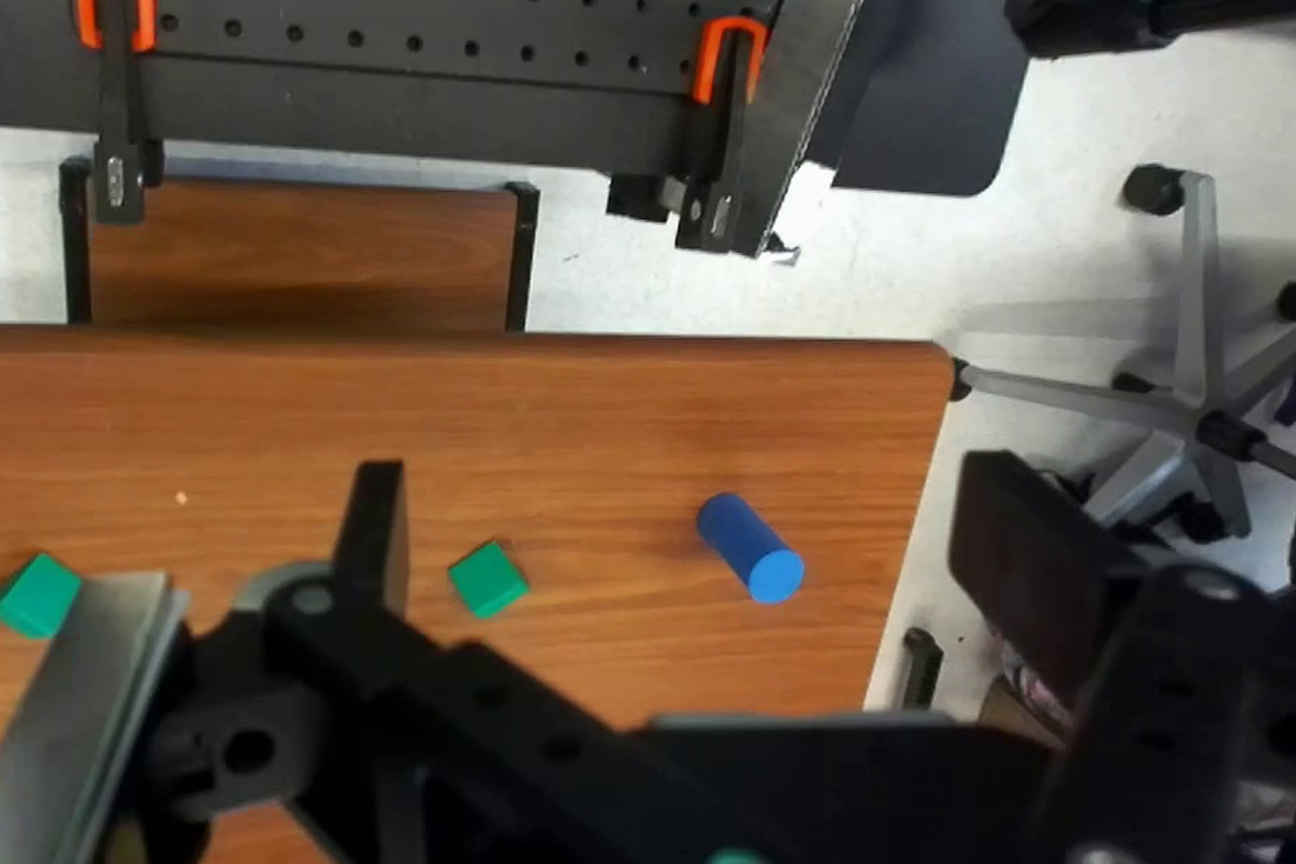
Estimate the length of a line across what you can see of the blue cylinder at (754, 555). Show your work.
Actual size ≈ 6.7 cm
Edge pixels: (703, 505), (791, 592)
Size in pixels = sqrt((791 - 703)^2 + (592 - 505)^2) = 124 px
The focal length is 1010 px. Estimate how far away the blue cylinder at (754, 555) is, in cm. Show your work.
Depth = focal length * actual size / size in pixels = 1010 * 6.7 / 124 = 54.6 cm
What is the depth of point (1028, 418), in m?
1.515
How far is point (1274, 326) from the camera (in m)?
1.575
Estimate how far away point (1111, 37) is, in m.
0.398
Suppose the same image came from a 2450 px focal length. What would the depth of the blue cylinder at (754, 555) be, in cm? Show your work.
Depth = focal length * actual size / size in pixels = 2450 * 6.7 / 124 = 132.4 cm
